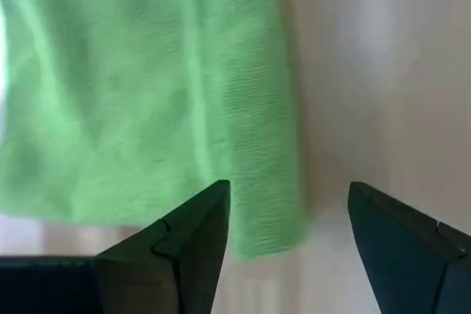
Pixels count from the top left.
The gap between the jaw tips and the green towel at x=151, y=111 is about 10.3 cm.
